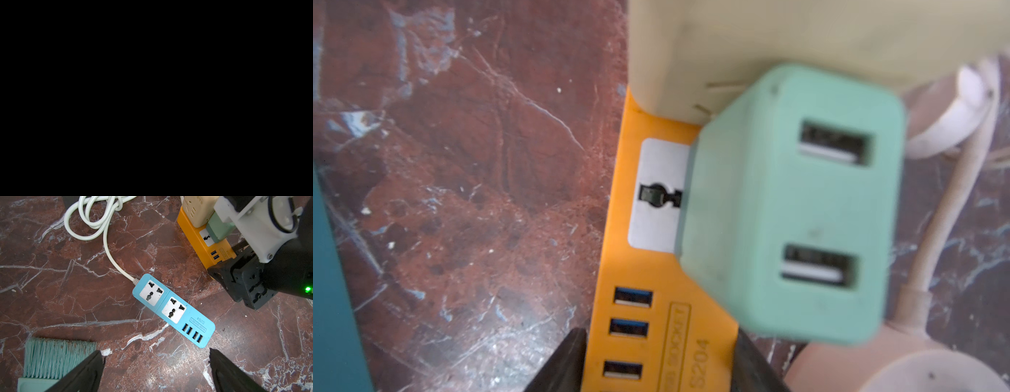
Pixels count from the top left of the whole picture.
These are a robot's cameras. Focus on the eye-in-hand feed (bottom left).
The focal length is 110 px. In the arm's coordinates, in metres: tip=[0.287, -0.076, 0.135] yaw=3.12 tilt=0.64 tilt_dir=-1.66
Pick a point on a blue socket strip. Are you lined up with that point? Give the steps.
Blue socket strip: at (173, 310)
Spot straight below the gripper: (152, 332)
Gap right in the image: about 0.036 m
Gap up in the image: about 0.041 m
Image right, in the arm's axes = (cos(yaw), sin(yaw)) = (cos(3.12), sin(3.12)) = (-1.000, 0.022)
Image up, in the arm's axes = (-sin(yaw), cos(yaw)) = (-0.022, -1.000)
Move = gap right * image right + gap up * image up = 0.036 * (-1.000, 0.022) + 0.041 * (-0.022, -1.000) = (-0.037, -0.040) m
Goal = tip + move = (0.287, -0.076) + (-0.037, -0.040) = (0.250, -0.116) m
Distance to move = sqrt((-0.037)^2 + (-0.040)^2) = 0.054 m
Lined up (within 0.02 m)? 0.054 >= 0.02, so no
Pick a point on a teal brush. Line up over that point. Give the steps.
Teal brush: at (56, 357)
Spot straight below the gripper: (152, 332)
Gap right in the image: about -0.173 m
Gap up in the image: about -0.036 m
Image right, in the arm's axes = (cos(yaw), sin(yaw)) = (cos(3.12), sin(3.12)) = (-1.000, 0.022)
Image up, in the arm's axes = (-sin(yaw), cos(yaw)) = (-0.022, -1.000)
Move = gap right * image right + gap up * image up = -0.173 * (-1.000, 0.022) + (-0.036) * (-0.022, -1.000) = (0.174, 0.032) m
Goal = tip + move = (0.287, -0.076) + (0.174, 0.032) = (0.461, -0.044) m
Distance to move = sqrt(0.174^2 + 0.032^2) = 0.177 m
Lined up before the move (within 0.02 m)? 0.177 >= 0.02, so no
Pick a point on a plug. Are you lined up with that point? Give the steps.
Plug: at (218, 228)
Spot straight below the gripper: (152, 332)
Gap right in the image: about 0.117 m
Gap up in the image: about 0.174 m
Image right, in the arm's axes = (cos(yaw), sin(yaw)) = (cos(3.12), sin(3.12)) = (-1.000, 0.022)
Image up, in the arm's axes = (-sin(yaw), cos(yaw)) = (-0.022, -1.000)
Move = gap right * image right + gap up * image up = 0.117 * (-1.000, 0.022) + 0.174 * (-0.022, -1.000) = (-0.121, -0.171) m
Goal = tip + move = (0.287, -0.076) + (-0.121, -0.171) = (0.166, -0.247) m
Distance to move = sqrt((-0.121)^2 + (-0.171)^2) = 0.209 m
Lined up (within 0.02 m)? 0.209 >= 0.02, so no
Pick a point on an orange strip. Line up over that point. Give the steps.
Orange strip: at (199, 241)
Spot straight below the gripper: (152, 332)
Gap right in the image: about 0.093 m
Gap up in the image: about 0.166 m
Image right, in the arm's axes = (cos(yaw), sin(yaw)) = (cos(3.12), sin(3.12)) = (-1.000, 0.022)
Image up, in the arm's axes = (-sin(yaw), cos(yaw)) = (-0.022, -1.000)
Move = gap right * image right + gap up * image up = 0.093 * (-1.000, 0.022) + 0.166 * (-0.022, -1.000) = (-0.097, -0.164) m
Goal = tip + move = (0.287, -0.076) + (-0.097, -0.164) = (0.190, -0.240) m
Distance to move = sqrt((-0.097)^2 + (-0.164)^2) = 0.191 m
Lined up before the move (within 0.02 m)? 0.191 >= 0.02, so no
